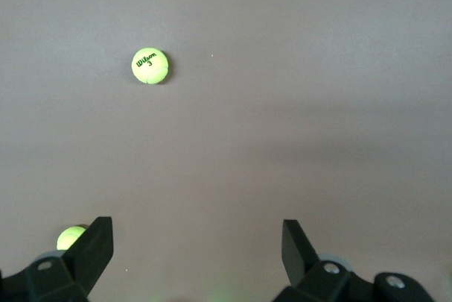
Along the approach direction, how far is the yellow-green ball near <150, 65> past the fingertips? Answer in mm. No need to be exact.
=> ~387 millimetres
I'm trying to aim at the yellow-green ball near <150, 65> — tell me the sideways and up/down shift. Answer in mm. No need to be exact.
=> Left: 113 millimetres, up: 142 millimetres
